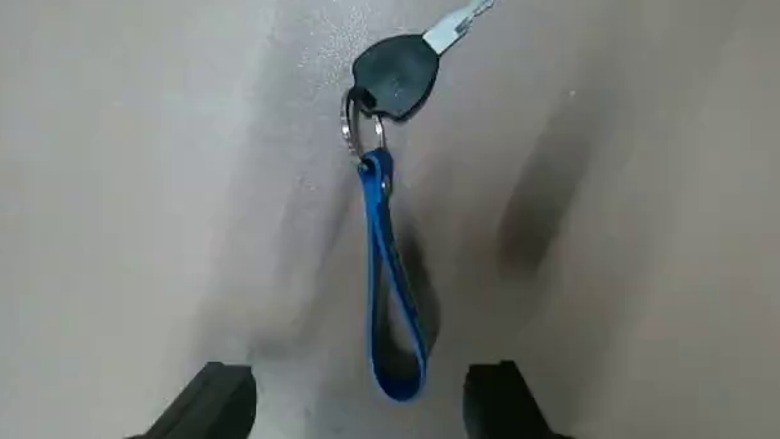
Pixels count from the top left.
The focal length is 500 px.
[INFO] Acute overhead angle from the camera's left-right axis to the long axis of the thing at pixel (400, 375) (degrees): 84
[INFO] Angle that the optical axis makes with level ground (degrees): 80
